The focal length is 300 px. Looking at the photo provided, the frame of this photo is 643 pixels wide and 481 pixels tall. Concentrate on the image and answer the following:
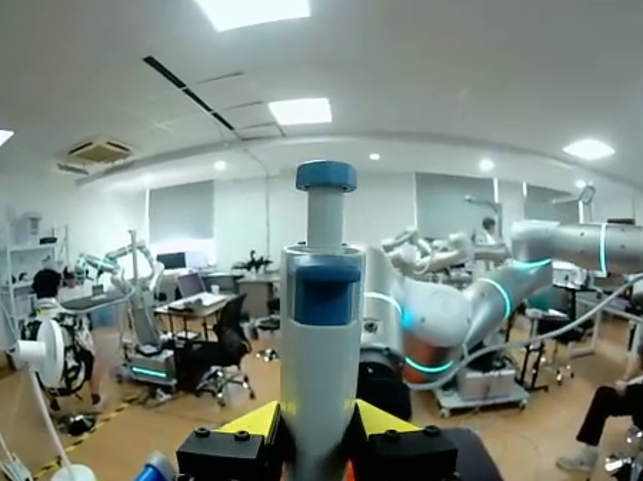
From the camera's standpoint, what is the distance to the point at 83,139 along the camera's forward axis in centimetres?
257.6

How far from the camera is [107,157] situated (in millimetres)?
3305

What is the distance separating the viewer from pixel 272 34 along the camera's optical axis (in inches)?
65.18

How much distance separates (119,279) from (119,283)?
0.042 meters

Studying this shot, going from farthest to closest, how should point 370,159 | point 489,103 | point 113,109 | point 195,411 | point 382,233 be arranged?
point 382,233, point 370,159, point 489,103, point 113,109, point 195,411

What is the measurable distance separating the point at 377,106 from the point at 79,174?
15.176 ft

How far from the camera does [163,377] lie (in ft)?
7.006

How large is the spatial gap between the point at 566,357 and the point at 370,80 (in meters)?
3.595

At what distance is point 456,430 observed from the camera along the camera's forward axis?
62.7 cm

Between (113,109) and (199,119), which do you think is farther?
(199,119)

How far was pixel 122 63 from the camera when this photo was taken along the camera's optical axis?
5.115 feet

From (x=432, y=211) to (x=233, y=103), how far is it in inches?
150.11

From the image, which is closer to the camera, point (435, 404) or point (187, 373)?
point (435, 404)

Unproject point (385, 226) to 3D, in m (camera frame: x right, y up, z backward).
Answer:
(1.084, 0.259, -5.130)

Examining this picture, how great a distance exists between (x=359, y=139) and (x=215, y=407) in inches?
130.21

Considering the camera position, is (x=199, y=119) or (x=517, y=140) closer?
(x=199, y=119)

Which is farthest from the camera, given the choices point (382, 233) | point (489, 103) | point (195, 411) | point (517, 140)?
point (382, 233)

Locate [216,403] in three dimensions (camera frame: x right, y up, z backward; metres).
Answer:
(-0.838, -1.264, -2.043)

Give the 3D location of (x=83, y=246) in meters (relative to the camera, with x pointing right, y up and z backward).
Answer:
(-3.984, 0.090, -3.974)

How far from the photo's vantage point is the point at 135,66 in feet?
5.420

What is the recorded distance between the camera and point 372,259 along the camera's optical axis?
0.415 meters

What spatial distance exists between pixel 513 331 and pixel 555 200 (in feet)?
9.062

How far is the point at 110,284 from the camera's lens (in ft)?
9.932
